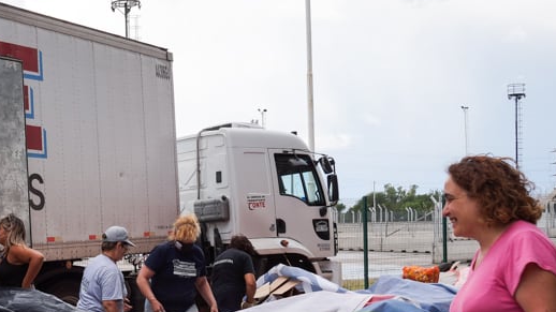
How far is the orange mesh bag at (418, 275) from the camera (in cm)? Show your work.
Edges: (401, 274), (439, 274)
True size ≈ 39.3 cm
Apparent size = 439 − 401 = 38 px
Focal length ≈ 870 px
Depth = focal length × true size / apparent size = 870 × 39.3 / 38 = 899.8 cm
